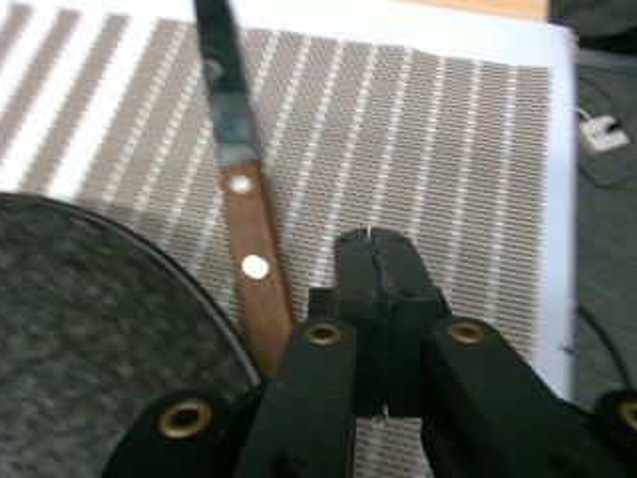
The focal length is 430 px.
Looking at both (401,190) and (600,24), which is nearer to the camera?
(401,190)

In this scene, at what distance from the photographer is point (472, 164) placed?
14.1 cm

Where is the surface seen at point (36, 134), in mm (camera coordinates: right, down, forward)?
(-105, -39, 164)

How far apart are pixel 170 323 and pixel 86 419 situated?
32 mm

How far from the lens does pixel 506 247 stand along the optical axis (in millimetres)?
130

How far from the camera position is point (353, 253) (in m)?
0.093

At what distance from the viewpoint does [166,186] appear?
149 millimetres

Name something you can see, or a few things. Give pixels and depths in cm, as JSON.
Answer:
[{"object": "knife", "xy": [241, 212], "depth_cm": 13.2}]

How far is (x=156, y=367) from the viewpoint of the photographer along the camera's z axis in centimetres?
10.8

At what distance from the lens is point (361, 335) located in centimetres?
7.7

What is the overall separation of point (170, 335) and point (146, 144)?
80 mm

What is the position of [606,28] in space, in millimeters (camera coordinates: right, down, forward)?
(652, -476, 950)

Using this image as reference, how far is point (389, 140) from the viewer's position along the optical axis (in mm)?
147

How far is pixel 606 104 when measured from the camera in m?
0.885

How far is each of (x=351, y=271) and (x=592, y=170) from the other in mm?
937

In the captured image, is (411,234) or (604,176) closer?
(411,234)

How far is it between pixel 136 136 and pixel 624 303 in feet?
2.787

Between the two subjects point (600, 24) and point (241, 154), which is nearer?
point (241, 154)
